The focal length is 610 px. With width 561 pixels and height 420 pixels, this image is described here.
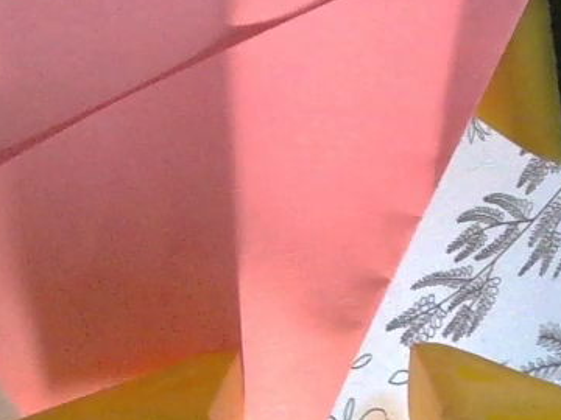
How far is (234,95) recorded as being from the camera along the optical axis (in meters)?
0.089

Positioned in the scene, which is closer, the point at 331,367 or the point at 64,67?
the point at 64,67

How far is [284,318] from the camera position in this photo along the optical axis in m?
0.103

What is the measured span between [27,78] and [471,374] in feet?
0.237

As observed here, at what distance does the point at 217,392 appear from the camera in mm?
79

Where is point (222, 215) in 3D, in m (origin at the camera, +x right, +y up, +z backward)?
(-0.009, -0.001, -0.095)

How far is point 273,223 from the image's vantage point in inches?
3.83

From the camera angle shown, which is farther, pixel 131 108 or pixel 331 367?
pixel 331 367

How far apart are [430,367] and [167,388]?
0.035 meters

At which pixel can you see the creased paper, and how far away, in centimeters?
[201, 92], 8.9 centimeters

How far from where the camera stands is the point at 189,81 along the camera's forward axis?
88 millimetres

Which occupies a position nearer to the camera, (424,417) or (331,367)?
(424,417)

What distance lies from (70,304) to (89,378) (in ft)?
0.041

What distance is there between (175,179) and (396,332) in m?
0.063

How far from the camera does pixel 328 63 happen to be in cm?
8.8

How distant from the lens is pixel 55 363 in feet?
0.311

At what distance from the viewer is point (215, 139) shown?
3.60 inches

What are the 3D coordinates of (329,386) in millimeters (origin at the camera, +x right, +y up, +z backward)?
(9, -31, -111)
